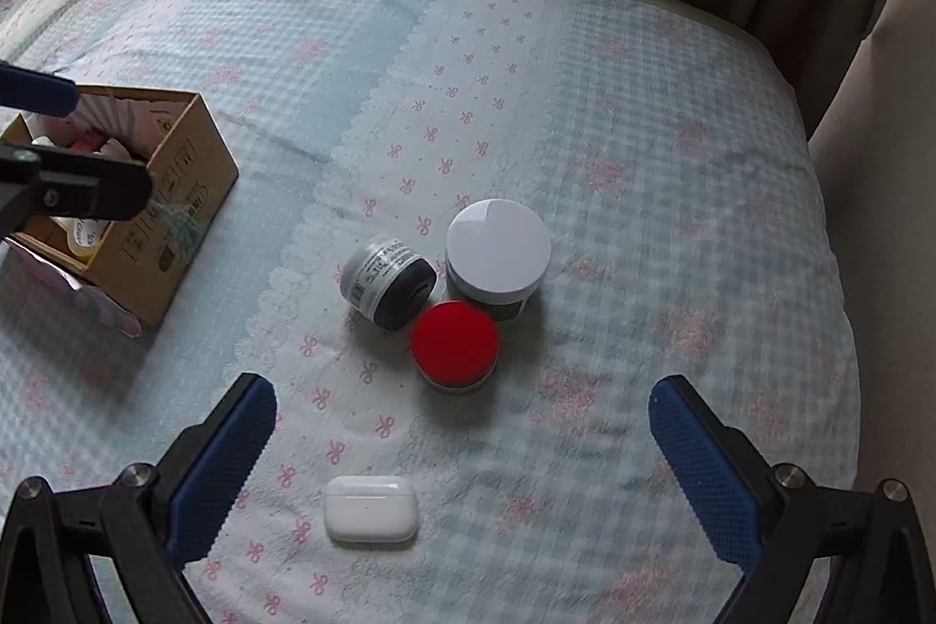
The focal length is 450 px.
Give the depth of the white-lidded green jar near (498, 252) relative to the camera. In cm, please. about 28.0 cm
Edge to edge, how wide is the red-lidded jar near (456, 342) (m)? about 0.056 m
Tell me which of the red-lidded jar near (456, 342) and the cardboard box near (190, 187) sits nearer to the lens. the red-lidded jar
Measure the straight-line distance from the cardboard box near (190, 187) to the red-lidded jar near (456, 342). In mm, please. about 244 mm
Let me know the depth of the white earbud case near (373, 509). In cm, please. about 23.5 cm
